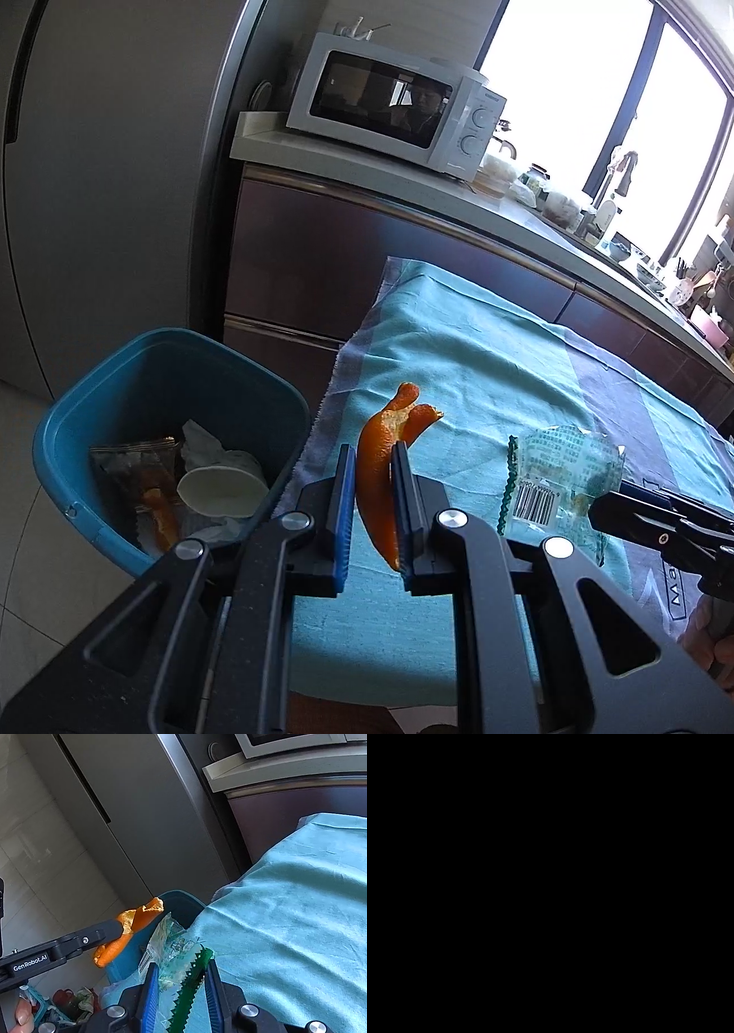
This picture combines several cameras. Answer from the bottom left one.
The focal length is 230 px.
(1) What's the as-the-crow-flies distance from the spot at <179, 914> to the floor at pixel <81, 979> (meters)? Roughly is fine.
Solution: 1.21 m
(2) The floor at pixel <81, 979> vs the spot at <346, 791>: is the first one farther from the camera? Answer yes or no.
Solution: Yes
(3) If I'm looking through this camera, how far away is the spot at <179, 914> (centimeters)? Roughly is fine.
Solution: 48 cm
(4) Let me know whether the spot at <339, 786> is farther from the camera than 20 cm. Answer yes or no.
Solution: Yes
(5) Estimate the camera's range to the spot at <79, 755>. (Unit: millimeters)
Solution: 761 mm
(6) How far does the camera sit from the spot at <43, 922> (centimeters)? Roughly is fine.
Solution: 116 cm
